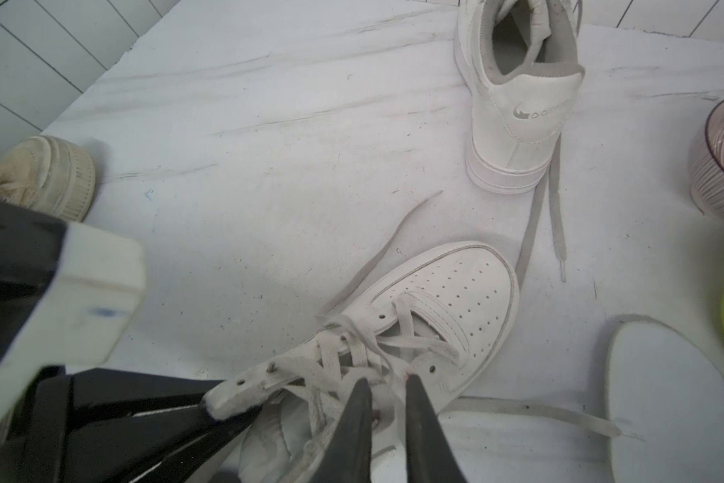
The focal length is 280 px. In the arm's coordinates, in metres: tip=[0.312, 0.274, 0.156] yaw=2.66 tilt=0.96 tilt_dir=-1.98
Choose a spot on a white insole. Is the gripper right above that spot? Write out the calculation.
White insole: pixel (672, 403)
Going straight down, the gripper lands at: (407, 393)
Gap right in the picture: about 0.188 m
Gap up in the picture: about -0.004 m
Picture right, in the arm's axes = (cos(yaw), sin(yaw)) = (cos(2.66), sin(2.66)) = (-0.886, 0.463)
Picture up, in the arm's axes = (-sin(yaw), cos(yaw)) = (-0.463, -0.886)
Move = gap right * picture right + gap up * picture up = 0.188 * (-0.886, 0.463) + (-0.004) * (-0.463, -0.886) = (-0.165, 0.091) m
Goal = tip + move = (0.312, 0.274) + (-0.165, 0.091) = (0.147, 0.365) m
Length of the move = sqrt((-0.165)^2 + 0.091^2) = 0.188 m
Lined up (within 0.02 m)? 0.188 >= 0.02, so no
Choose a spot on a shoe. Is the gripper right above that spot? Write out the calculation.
Shoe: pixel (456, 295)
Going straight down, the gripper lands at: (407, 393)
Gap right in the picture: about 0.038 m
Gap up in the picture: about 0.056 m
Picture right, in the arm's axes = (cos(yaw), sin(yaw)) = (cos(2.66), sin(2.66)) = (-0.886, 0.463)
Picture up, in the arm's axes = (-sin(yaw), cos(yaw)) = (-0.463, -0.886)
Move = gap right * picture right + gap up * picture up = 0.038 * (-0.886, 0.463) + 0.056 * (-0.463, -0.886) = (-0.060, -0.032) m
Goal = tip + move = (0.312, 0.274) + (-0.060, -0.032) = (0.252, 0.242) m
Length of the move = sqrt((-0.060)^2 + (-0.032)^2) = 0.068 m
Lined up (within 0.02 m)? 0.068 >= 0.02, so no
